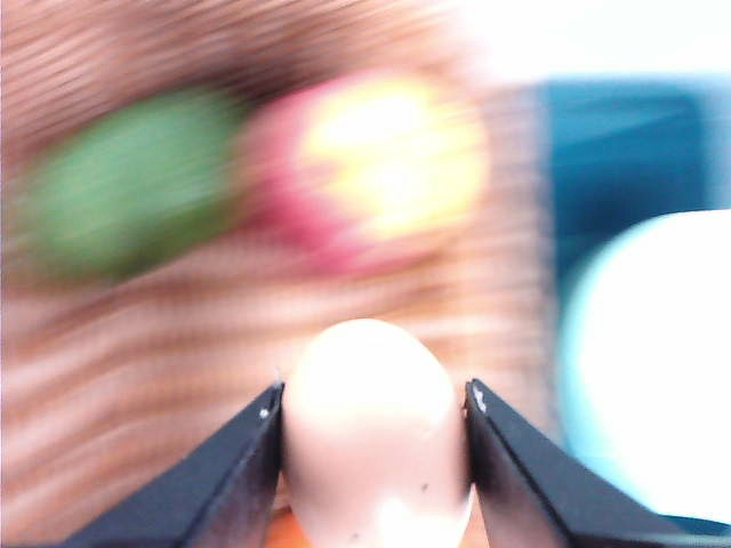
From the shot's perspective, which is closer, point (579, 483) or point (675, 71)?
point (579, 483)

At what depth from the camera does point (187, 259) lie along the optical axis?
218mm

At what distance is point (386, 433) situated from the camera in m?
0.102

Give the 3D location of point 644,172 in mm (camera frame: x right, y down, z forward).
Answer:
(148, -56, 291)

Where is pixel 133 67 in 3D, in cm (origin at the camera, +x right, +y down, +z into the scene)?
(-9.0, -7.5, 19.1)

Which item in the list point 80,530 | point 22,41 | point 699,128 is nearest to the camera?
point 80,530

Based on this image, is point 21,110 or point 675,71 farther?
point 675,71

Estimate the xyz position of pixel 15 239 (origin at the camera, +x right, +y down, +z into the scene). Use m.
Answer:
(-0.130, -0.012, 0.186)

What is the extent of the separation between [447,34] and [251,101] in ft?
0.259

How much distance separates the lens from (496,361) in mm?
198

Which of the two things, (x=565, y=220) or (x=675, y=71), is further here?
(x=675, y=71)

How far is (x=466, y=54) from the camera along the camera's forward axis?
20.0 centimetres

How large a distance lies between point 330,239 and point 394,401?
0.249 feet

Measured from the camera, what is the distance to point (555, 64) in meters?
0.285

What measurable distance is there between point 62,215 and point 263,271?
0.272 ft

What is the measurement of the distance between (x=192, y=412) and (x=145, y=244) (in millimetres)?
77

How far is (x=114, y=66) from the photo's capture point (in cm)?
18.8

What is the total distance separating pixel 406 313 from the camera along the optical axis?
8.80 inches

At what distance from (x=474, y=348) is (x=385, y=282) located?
0.181 feet

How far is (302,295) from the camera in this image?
0.755 feet

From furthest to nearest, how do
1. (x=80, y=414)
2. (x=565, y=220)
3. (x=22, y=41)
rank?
(x=565, y=220) → (x=80, y=414) → (x=22, y=41)

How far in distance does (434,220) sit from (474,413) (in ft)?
0.315

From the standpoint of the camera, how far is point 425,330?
21.4 centimetres
